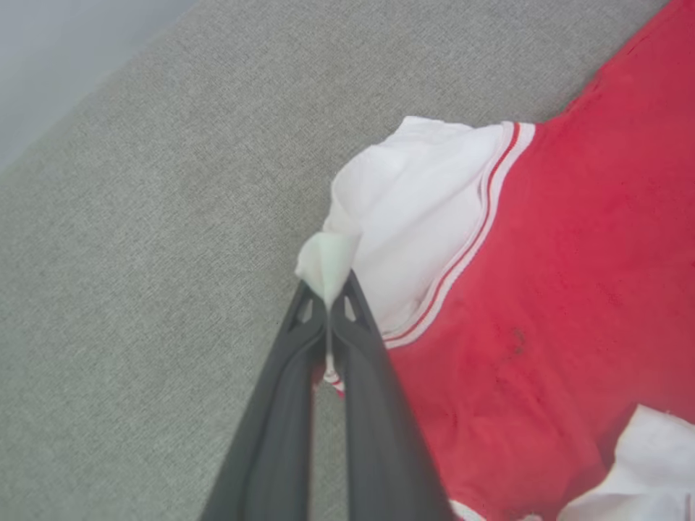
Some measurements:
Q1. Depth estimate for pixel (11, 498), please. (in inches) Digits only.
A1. 7.9

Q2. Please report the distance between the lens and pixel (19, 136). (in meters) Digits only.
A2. 0.382

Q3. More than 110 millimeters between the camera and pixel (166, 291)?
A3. yes

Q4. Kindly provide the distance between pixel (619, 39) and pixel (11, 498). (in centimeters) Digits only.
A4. 47.6

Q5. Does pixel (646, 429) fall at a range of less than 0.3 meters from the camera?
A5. yes

